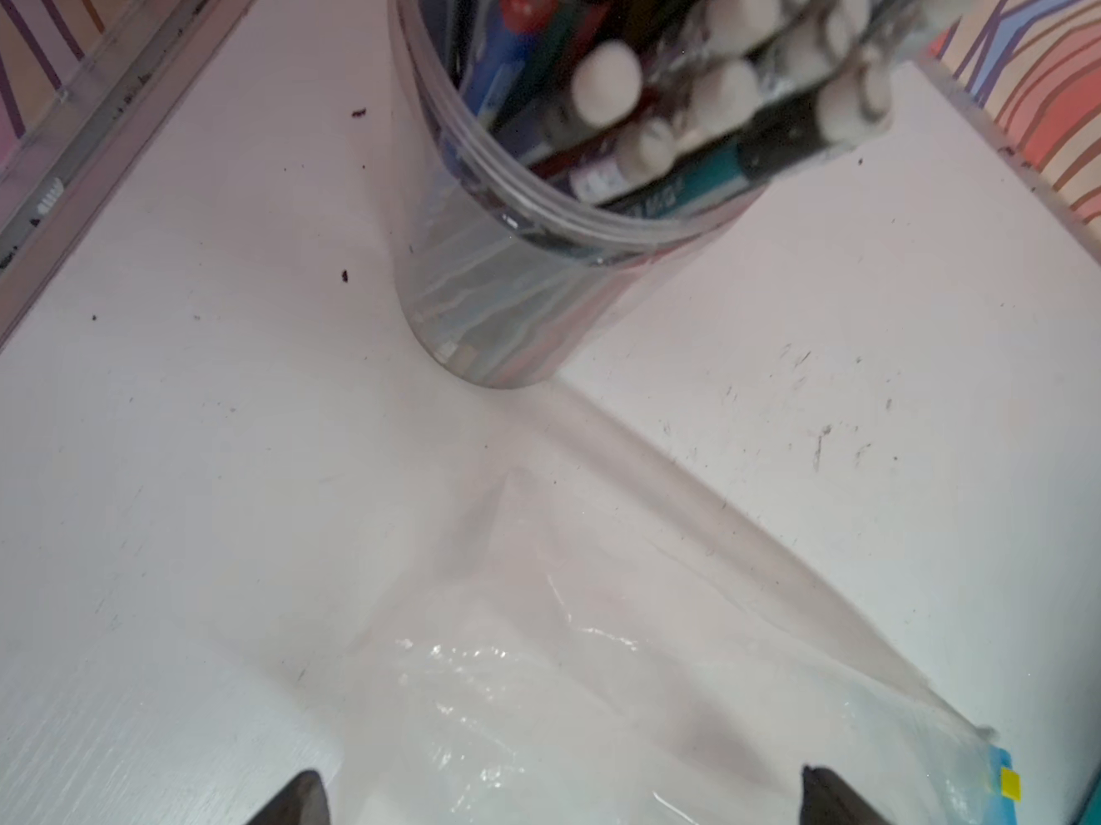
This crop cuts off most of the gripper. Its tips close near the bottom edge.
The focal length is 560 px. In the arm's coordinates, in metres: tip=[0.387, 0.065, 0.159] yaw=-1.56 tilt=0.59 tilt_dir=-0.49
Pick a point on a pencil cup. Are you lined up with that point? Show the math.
Pencil cup: at (517, 293)
Spot straight below the gripper: (456, 633)
Offset right in the image ≈ 0.005 m
Offset up in the image ≈ 0.103 m
Image right, in the arm's axes = (cos(yaw), sin(yaw)) = (cos(-1.56), sin(-1.56)) = (0.011, -1.000)
Image up, in the arm's axes = (-sin(yaw), cos(yaw)) = (1.000, 0.011)
Move = offset right × image right + offset up × image up = 0.005 × (0.011, -1.000) + 0.103 × (1.000, 0.011) = (0.103, -0.004) m
Goal = tip + move = (0.387, 0.065) + (0.103, -0.004) = (0.490, 0.061) m
Length of the move = √(0.103² + (-0.004)²) = 0.103 m
Lined up (within 0.02 m)? 0.103 ≥ 0.02, so no
